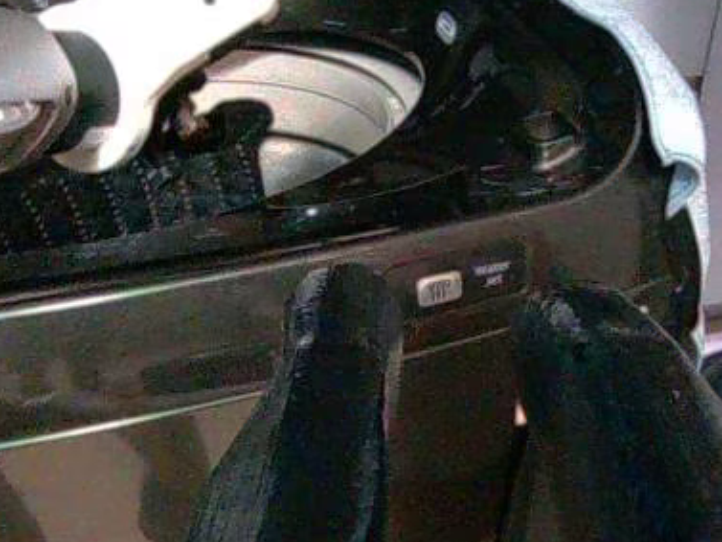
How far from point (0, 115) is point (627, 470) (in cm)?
22.8

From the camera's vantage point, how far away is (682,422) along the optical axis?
6.6 cm

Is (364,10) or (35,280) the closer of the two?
(35,280)

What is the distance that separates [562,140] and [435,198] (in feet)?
0.205

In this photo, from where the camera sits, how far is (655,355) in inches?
3.01

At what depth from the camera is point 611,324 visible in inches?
3.29

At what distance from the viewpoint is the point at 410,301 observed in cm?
31.1

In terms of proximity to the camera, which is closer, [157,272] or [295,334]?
[295,334]

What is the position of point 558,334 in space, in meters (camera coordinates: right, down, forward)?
(0.022, 0.007, 0.086)

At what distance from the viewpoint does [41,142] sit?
0.266 m

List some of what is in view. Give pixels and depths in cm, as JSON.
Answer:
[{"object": "light blue cloth", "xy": [598, 20], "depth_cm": 33.4}]

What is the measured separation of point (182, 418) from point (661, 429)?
27.7cm

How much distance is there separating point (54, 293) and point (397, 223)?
129 millimetres

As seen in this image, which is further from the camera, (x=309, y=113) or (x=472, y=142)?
(x=309, y=113)

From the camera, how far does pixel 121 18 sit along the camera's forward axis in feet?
0.935

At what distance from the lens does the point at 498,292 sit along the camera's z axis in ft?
1.053

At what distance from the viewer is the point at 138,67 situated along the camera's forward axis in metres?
0.289

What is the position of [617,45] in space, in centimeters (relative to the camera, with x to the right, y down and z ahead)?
(11.0, -9.6, 32.2)
